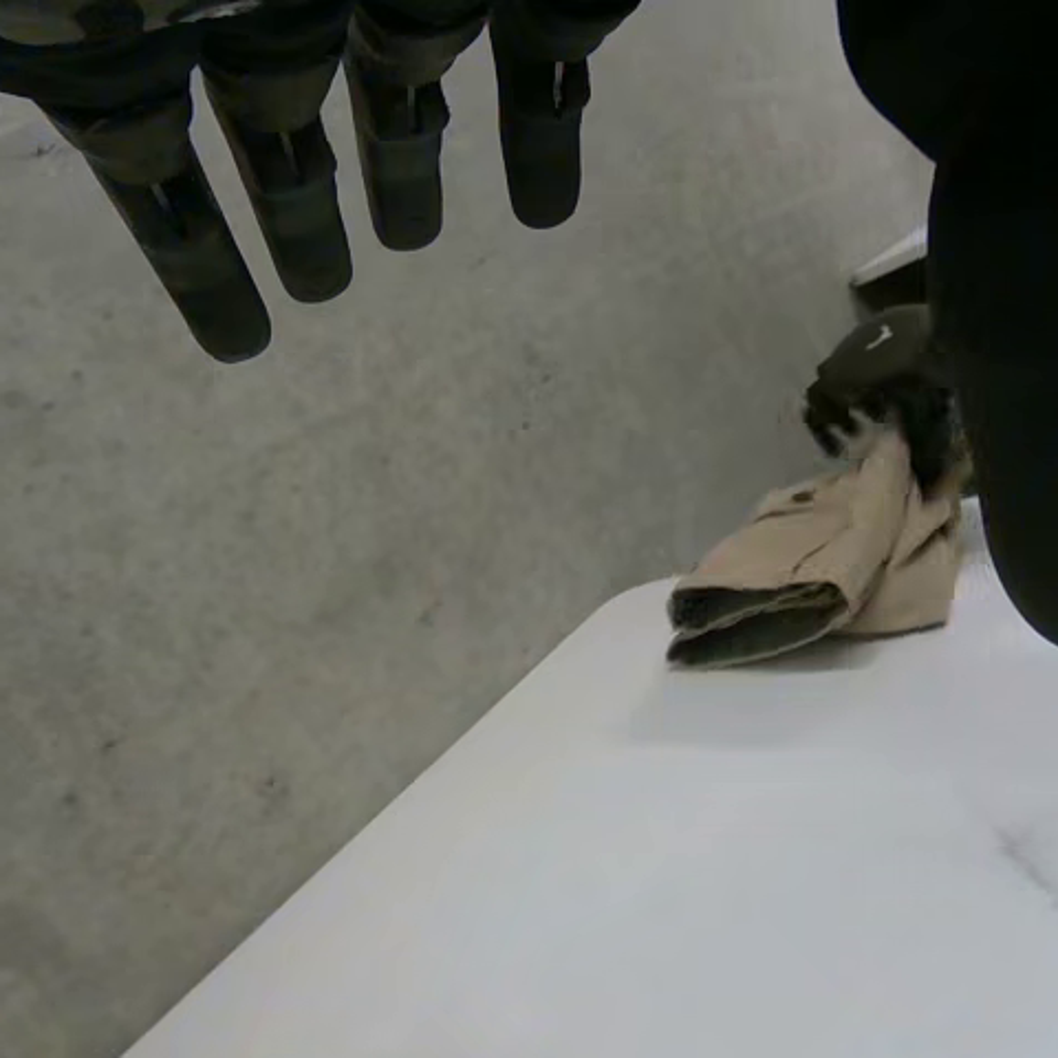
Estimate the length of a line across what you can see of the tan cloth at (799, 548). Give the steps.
True span ~ 18.4 cm
Edge pixels: (695, 569), (954, 519)
Span in the image = sqrt((954 - 695)**2 + (569 - 519)**2) = 264 px
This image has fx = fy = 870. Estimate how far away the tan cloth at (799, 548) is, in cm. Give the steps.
Depth = focal length * true span / span in the image = 870 * 18.4 / 264 = 60.6 cm
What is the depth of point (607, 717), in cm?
64.9
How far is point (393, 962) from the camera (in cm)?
48.1
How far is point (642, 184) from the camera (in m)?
1.200
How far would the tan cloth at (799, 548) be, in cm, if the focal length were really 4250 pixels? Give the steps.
Depth = focal length * true span / span in the image = 4250 * 18.4 / 264 = 296.2 cm
